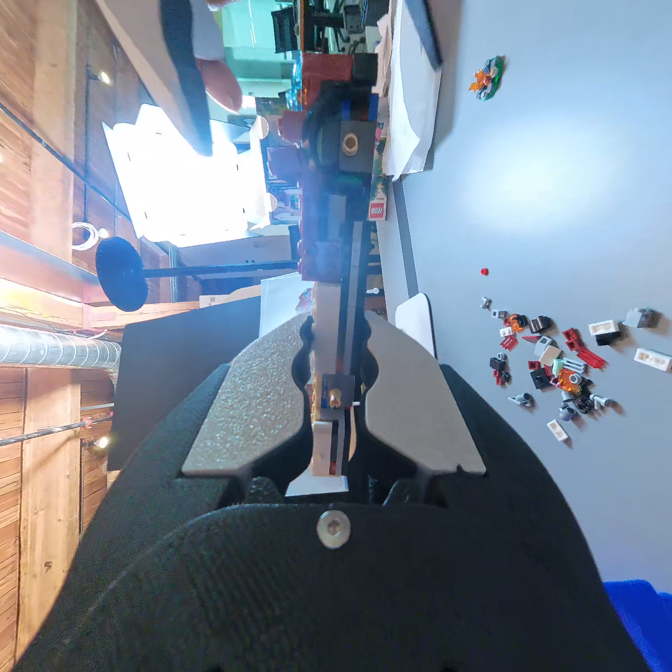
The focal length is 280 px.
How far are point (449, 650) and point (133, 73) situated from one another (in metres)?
6.73

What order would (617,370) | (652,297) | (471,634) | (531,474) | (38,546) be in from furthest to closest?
(38,546) → (617,370) → (652,297) → (531,474) → (471,634)

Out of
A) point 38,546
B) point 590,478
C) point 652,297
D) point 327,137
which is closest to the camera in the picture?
point 327,137

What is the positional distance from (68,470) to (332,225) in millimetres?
3586

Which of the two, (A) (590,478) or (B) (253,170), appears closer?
(A) (590,478)

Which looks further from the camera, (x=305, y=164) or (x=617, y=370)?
(x=617, y=370)

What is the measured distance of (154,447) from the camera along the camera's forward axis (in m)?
0.07

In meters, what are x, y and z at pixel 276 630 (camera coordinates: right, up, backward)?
(-0.008, -0.041, -0.039)

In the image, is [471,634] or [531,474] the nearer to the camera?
[471,634]

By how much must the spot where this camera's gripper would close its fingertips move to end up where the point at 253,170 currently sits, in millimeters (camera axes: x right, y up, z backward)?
(-208, 410, -569)

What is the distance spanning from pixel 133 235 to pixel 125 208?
1.443ft

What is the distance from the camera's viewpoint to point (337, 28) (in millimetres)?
3074

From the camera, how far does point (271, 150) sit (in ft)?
0.32

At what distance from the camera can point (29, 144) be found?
280.7 cm

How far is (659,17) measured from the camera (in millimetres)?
156

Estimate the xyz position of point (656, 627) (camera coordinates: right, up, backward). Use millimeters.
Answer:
(170, -155, -150)

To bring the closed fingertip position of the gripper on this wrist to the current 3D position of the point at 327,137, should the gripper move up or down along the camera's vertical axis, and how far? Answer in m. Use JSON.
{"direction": "up", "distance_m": 0.056}

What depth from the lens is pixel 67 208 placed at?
2.79 m

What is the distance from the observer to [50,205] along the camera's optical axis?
2768 mm

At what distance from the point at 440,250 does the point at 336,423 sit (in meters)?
0.36

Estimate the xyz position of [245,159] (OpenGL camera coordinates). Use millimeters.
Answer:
(-230, 448, -716)

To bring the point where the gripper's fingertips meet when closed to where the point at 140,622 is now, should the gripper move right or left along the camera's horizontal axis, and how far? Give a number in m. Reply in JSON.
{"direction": "left", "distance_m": 0.027}

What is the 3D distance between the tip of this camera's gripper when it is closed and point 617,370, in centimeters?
20.1

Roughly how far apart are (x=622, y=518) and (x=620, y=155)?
0.797 feet

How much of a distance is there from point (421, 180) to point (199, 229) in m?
0.52

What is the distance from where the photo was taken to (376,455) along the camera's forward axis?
7.0 cm

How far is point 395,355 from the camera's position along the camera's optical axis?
0.10 meters
